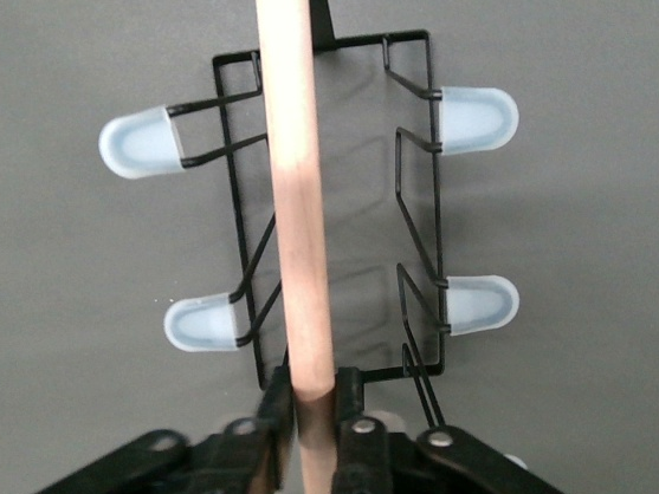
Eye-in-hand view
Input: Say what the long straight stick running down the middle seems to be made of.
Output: It seems to be made of wood.
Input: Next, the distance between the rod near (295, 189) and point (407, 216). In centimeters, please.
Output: About 18.1 centimetres apart.
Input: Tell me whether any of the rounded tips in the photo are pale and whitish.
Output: Yes, several of the rounded tips are a pale, bluish white.
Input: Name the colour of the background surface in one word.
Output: Grey
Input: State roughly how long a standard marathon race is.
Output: A standard marathon is about 42.2 kilometres long.
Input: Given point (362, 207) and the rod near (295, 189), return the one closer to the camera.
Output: That would be the rod near (295, 189).
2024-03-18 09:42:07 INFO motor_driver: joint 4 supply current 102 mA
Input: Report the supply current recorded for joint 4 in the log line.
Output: 102 mA
